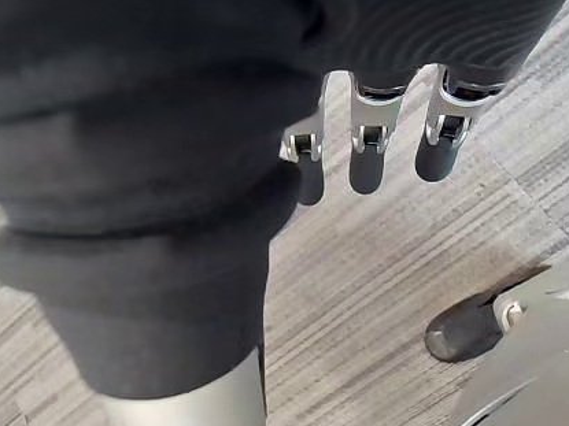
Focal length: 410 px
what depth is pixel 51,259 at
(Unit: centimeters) 5.6 cm
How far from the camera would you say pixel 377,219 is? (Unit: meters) 0.552 m
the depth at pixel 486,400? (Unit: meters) 0.177 m
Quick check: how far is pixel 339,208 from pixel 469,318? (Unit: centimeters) 21.7 cm
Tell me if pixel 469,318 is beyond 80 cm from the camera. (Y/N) N
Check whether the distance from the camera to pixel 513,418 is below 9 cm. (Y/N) N
